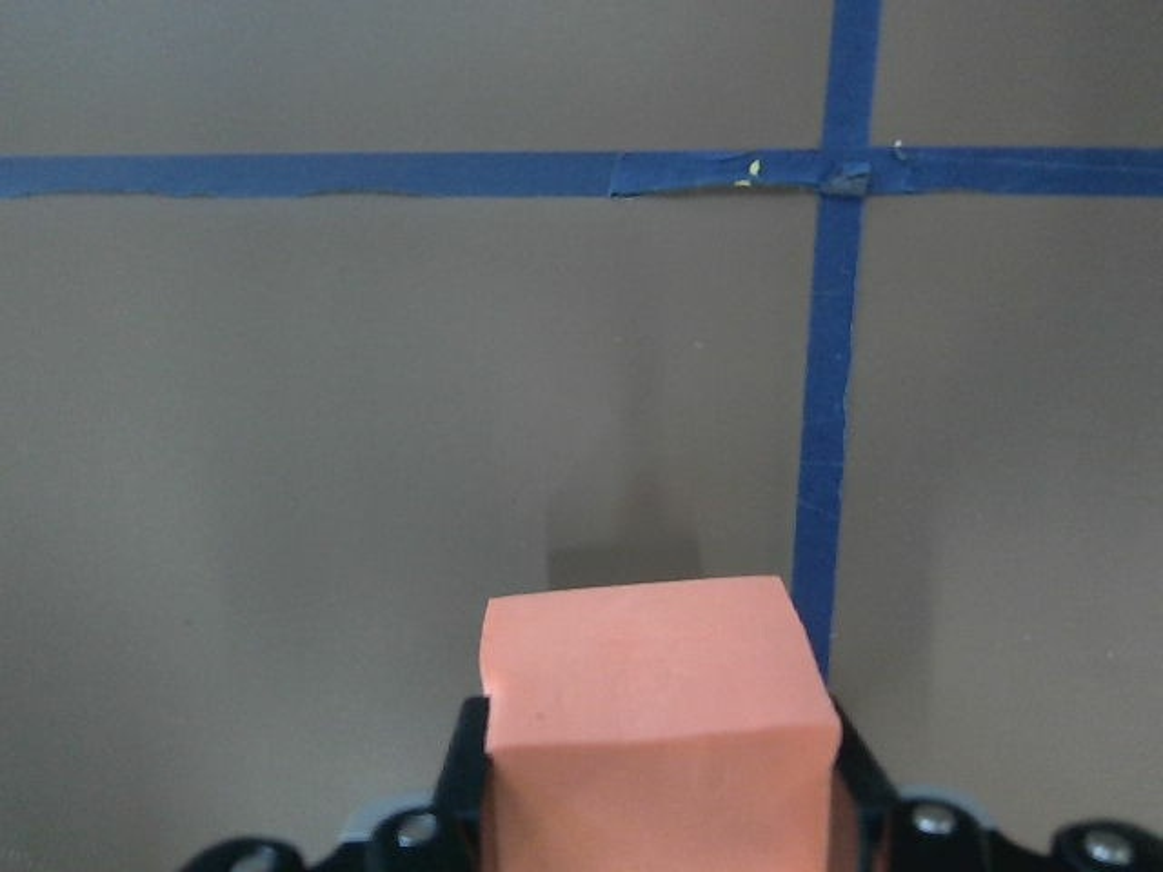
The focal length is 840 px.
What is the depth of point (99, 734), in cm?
22.4
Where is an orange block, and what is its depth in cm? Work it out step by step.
Location: (664, 725)
Endpoints: (489, 724), (838, 724)
Span in the image = 838 - 489 = 349 px
Real span ~ 5.6 cm
Distance = focal length * real span / span in the image = 840 * 5.6 / 349 = 13.5 cm
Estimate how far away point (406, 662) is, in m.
0.21
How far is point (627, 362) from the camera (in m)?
0.19
